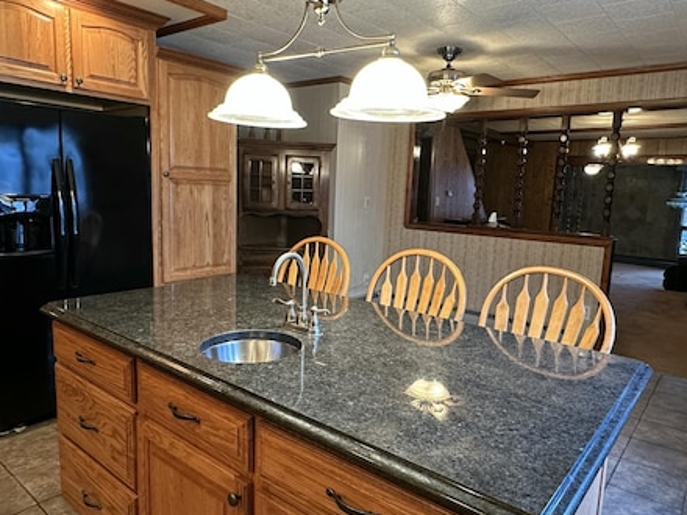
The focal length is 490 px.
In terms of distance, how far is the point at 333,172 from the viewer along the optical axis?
4778 millimetres

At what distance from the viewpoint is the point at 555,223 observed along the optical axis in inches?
213

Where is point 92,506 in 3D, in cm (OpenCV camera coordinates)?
(-89, 89, 178)

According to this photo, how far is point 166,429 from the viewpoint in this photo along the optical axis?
1.40 meters

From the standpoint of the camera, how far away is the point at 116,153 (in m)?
2.87

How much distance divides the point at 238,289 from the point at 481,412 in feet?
4.75

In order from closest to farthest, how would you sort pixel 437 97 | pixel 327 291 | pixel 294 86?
1. pixel 327 291
2. pixel 437 97
3. pixel 294 86

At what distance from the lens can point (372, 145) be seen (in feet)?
17.2

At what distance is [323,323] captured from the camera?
69.4 inches

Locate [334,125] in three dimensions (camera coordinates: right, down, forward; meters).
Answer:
(-0.08, -1.30, 4.78)

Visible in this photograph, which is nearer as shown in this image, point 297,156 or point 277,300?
point 277,300

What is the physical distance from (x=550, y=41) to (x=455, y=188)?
136 inches

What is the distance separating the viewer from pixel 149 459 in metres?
1.48

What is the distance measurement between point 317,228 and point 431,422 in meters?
4.00

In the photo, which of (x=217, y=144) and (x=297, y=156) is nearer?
(x=217, y=144)

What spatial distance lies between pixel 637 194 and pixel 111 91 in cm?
1051

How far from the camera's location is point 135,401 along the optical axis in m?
1.50

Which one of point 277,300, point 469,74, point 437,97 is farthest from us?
point 469,74

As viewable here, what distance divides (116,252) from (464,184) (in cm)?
512

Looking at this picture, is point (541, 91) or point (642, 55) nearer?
point (642, 55)

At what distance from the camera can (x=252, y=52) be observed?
3.98 meters

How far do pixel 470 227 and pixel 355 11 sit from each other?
281cm

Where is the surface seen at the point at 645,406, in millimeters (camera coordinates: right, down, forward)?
(2025, 997, 3187)
